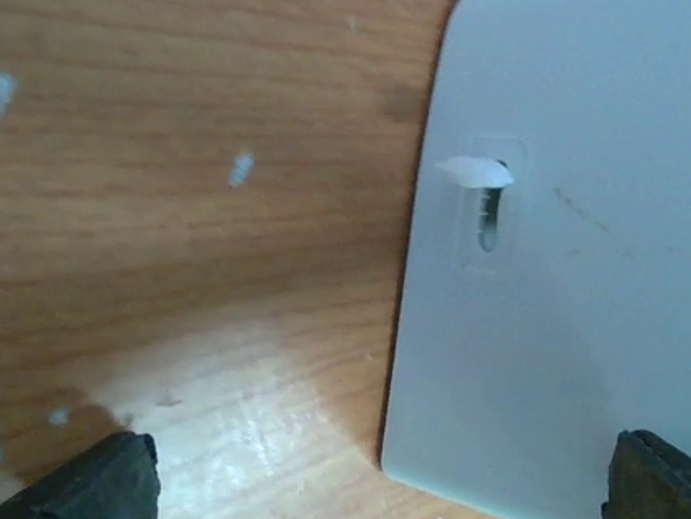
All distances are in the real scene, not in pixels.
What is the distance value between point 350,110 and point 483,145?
2.5cm

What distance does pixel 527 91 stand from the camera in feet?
0.37

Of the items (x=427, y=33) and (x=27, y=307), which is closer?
(x=27, y=307)

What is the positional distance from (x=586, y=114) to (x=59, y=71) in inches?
3.15

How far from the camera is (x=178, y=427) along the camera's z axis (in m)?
0.10

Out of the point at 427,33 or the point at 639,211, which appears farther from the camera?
the point at 427,33

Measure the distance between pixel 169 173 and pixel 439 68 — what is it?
6.0 cm

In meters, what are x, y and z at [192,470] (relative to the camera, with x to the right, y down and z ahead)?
(-0.025, 0.034, 0.107)

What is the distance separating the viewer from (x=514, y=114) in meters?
0.11

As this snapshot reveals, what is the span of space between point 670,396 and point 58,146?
0.09 m

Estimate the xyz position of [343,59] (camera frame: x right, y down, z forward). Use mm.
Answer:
(0, -35, 113)

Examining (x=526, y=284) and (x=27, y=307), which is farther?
(x=526, y=284)

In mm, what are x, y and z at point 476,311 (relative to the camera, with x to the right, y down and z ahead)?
(24, 9, 116)

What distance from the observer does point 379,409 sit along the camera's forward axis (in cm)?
13.2

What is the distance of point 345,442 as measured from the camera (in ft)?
0.42

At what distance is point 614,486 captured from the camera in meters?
0.09

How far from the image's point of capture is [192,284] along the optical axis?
102 millimetres

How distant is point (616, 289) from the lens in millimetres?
99

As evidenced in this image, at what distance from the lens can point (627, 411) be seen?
98mm

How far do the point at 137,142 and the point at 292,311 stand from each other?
40 mm

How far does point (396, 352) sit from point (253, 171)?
48mm
